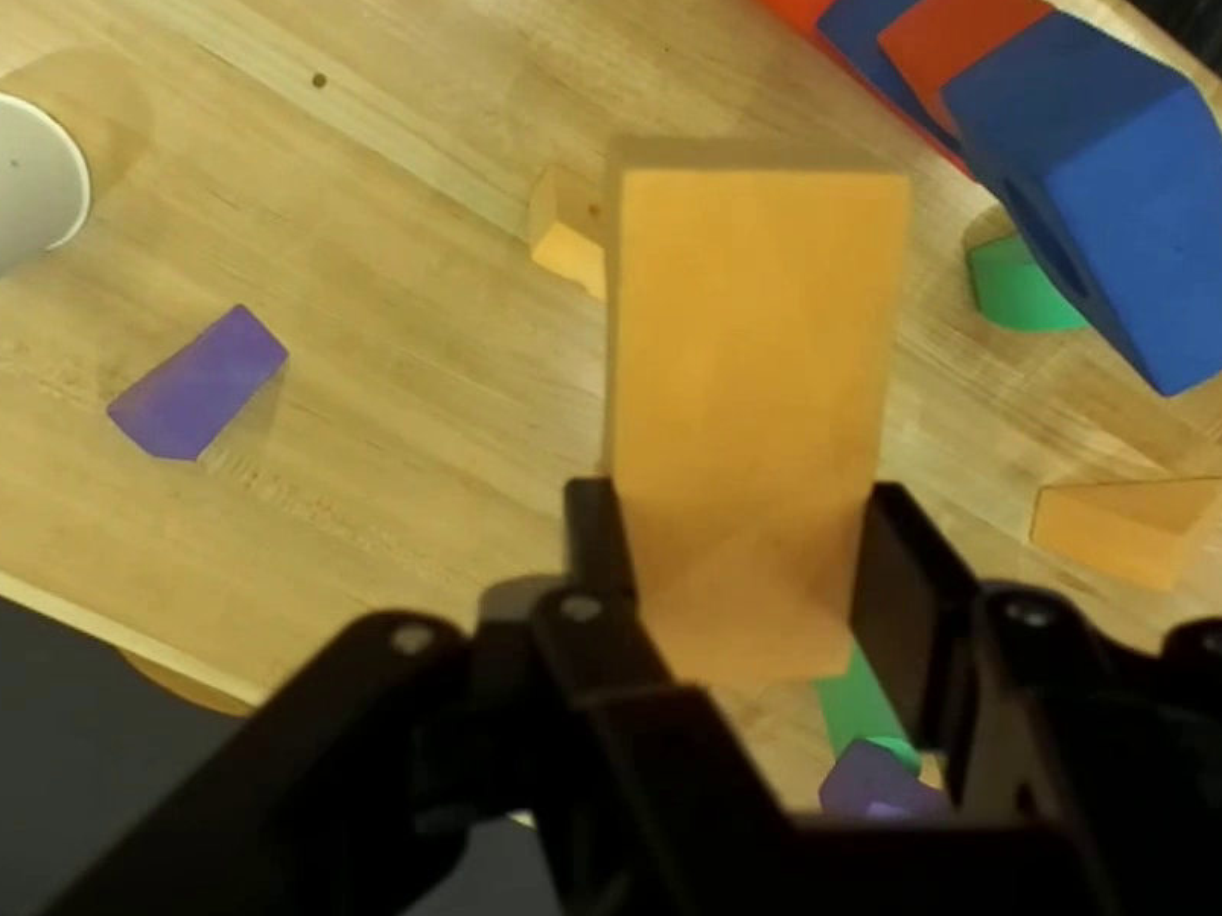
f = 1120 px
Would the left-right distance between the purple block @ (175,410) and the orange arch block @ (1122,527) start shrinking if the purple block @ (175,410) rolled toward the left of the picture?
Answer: No
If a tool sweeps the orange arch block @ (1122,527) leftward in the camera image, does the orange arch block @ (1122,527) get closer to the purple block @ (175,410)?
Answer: Yes
